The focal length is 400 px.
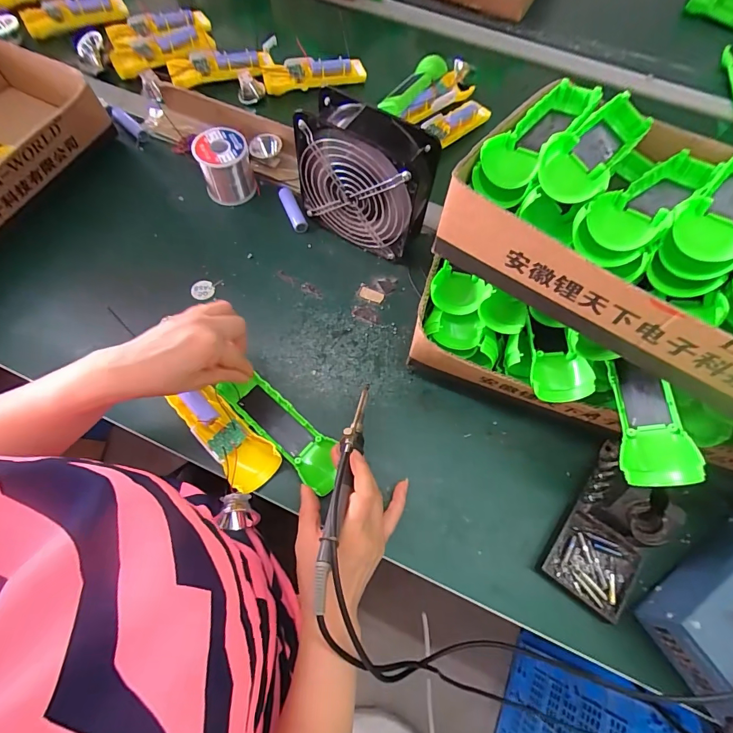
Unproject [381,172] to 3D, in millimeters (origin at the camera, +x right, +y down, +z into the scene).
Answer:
(15, -198, 410)

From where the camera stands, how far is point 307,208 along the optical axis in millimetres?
525

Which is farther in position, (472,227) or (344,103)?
(344,103)

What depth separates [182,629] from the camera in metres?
0.206

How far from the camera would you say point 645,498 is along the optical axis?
13.62 inches

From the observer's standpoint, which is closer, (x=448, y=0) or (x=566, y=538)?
(x=566, y=538)

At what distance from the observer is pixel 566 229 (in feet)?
1.091

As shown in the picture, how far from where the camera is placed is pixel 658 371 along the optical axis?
12.11 inches

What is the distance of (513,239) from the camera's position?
30.2 cm

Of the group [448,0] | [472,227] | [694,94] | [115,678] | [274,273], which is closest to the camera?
[115,678]

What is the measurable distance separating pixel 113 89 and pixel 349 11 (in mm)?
490

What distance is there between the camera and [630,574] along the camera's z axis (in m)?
0.379

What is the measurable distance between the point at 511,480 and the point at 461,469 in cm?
5.2

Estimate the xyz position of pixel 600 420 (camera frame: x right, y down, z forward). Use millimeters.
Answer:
(234, 54, 402)

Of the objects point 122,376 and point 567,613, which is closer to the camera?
point 122,376

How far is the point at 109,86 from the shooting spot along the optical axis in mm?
643

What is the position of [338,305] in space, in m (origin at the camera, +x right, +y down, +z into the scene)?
(-0.034, -0.075, 0.494)

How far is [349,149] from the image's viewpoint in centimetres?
41.0

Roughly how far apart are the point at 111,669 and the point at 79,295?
0.648 meters

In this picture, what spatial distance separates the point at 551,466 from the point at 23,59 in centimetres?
84.5

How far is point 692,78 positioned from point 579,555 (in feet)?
2.735

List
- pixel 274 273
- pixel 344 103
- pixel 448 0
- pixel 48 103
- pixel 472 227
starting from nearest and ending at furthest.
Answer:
pixel 472 227
pixel 344 103
pixel 274 273
pixel 48 103
pixel 448 0

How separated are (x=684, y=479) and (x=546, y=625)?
18.0 centimetres
